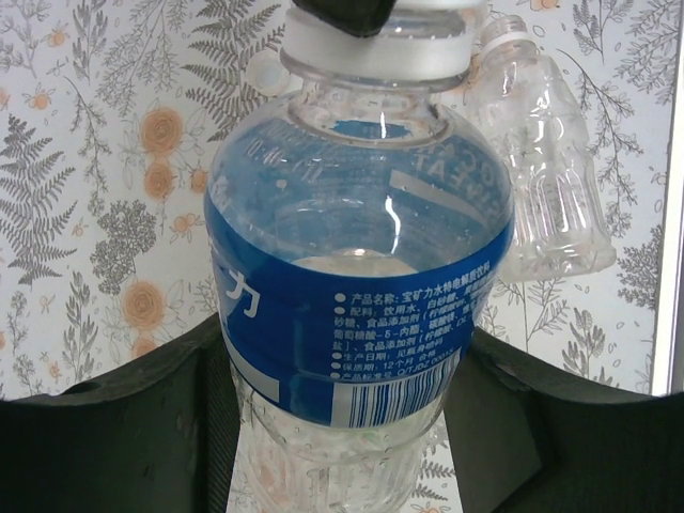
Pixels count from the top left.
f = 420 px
Query: Compute the depth of point (633, 279) in camera coordinates.
Result: 26.9 centimeters
Query: how far away is the blue-labelled bottle seen at (358, 289) from the camera in this shot
Result: 6.5 centimeters
Query: distance camera point (79, 301)
Result: 36.8 centimeters
